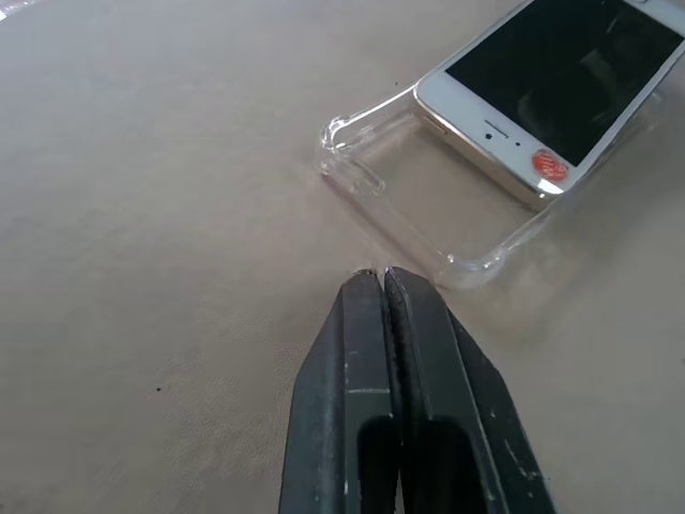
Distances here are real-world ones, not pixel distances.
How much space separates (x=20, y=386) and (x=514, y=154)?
13.5 cm

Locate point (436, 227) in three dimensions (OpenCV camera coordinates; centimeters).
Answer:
(2.7, -0.9, 12.0)

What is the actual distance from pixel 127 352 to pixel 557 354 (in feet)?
0.337

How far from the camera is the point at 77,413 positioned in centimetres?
8.5

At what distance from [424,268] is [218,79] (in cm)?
9.2

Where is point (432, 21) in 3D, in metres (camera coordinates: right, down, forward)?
(0.037, -0.097, 0.171)

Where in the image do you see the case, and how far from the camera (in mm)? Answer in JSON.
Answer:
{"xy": [429, 203], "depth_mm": 124}

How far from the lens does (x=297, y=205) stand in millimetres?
118

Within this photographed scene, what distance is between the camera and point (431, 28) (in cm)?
16.9

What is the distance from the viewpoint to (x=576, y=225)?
0.420ft

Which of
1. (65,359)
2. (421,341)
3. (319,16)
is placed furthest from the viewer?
(319,16)

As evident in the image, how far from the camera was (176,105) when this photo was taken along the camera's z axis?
0.428ft

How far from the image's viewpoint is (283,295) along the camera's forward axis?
0.102 m

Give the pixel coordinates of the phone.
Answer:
[558,86]

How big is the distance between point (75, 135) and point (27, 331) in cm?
6.0

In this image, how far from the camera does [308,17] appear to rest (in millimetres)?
163

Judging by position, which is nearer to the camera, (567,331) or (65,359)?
(65,359)

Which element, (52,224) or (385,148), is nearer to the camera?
(52,224)

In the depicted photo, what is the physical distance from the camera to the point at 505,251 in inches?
4.70
